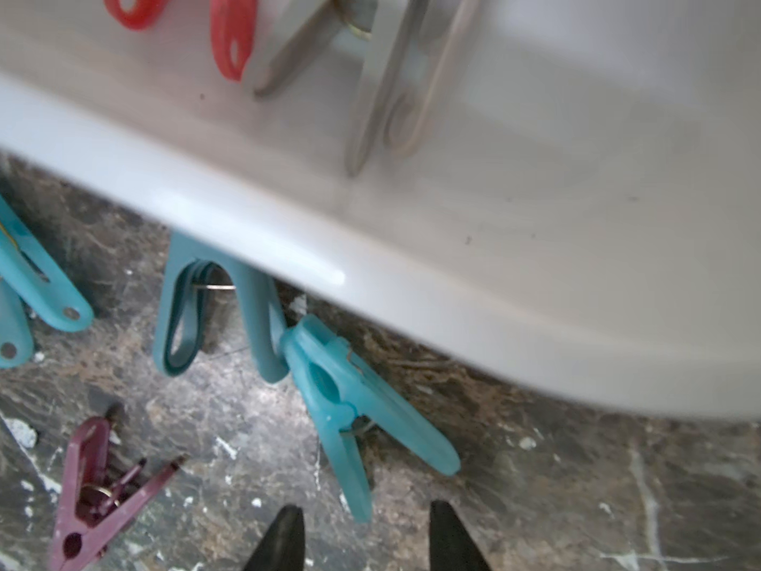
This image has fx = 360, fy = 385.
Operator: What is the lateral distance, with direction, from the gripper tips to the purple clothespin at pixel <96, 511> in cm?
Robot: left: 9.0
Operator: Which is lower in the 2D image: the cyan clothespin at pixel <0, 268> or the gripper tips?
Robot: the gripper tips
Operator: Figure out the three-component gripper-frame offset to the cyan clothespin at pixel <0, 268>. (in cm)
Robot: left: 9.9 / up: 5.6 / forward: 2.9
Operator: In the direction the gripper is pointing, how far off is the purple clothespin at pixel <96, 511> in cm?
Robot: 1.7
